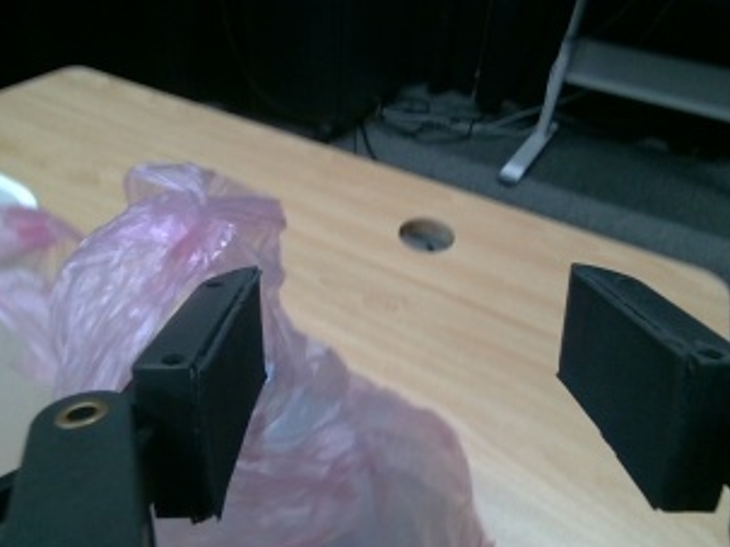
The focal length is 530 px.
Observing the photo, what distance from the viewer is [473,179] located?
5.902ft

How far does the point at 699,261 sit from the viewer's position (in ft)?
5.09

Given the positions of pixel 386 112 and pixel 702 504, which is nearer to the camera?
pixel 702 504

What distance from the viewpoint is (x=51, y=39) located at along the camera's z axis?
129.3 cm

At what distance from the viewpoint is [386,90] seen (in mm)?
2119

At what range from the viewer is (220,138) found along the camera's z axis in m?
0.58

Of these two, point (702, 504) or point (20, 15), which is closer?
point (702, 504)

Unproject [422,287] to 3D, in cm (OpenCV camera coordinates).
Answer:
(4.6, 1.1, 42.0)

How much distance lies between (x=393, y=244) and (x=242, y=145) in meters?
0.22

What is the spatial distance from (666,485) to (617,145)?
7.409 ft

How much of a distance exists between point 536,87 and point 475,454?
2095 mm

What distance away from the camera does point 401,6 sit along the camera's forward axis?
1902 mm

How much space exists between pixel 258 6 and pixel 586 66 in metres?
1.13

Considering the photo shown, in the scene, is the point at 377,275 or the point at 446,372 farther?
the point at 377,275

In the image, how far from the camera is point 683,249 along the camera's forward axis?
1.59 m

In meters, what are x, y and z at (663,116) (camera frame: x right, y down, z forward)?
(1.168, -0.613, 2.019)

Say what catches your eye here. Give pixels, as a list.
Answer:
- bag [292, 413]

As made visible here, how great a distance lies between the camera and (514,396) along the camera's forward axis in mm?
349
